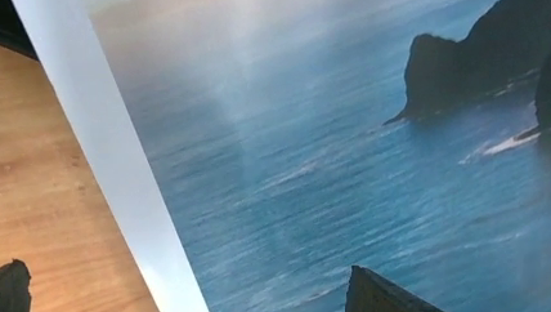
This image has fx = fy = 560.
- How far apart are the spot at (99, 57) and the spot at (56, 139) in real space, point to point? Tell me briefly.
- About 69 mm apart.
- Looking at this photo, what's the depth of the spot at (274, 115)? Tell me briefly.
- 181 mm, roughly.
- If you stretched a string from the spot at (101, 212) straight to the spot at (274, 115), how long would it be? Tell me briefly.
- About 90 mm apart.
- distance from the spot at (171, 281) to the spot at (134, 23)? Tell me briefly.
- About 89 mm, straight-line.
- How far away from the viewer does the spot at (99, 57) sit? Tell me briefly.
- The spot at (99, 57) sits about 153 mm away.
- Answer this for the image: the spot at (171, 281) closer to the camera than the spot at (134, 23)? Reply YES or NO.
- NO.
- depth from camera for the spot at (56, 139)
Tell me briefly.
- Roughly 207 mm from the viewpoint.
- Find the depth of the spot at (101, 212). Tell me briefly.
- I'd estimate 222 mm.
